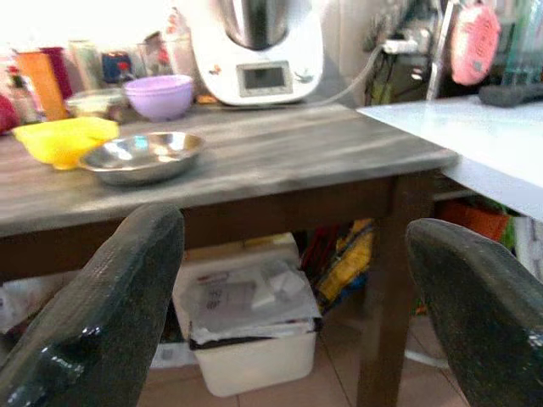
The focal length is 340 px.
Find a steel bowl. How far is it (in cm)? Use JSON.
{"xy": [140, 157], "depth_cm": 48.7}
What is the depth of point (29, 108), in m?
0.737
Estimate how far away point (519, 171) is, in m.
0.382
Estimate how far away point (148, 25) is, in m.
0.901
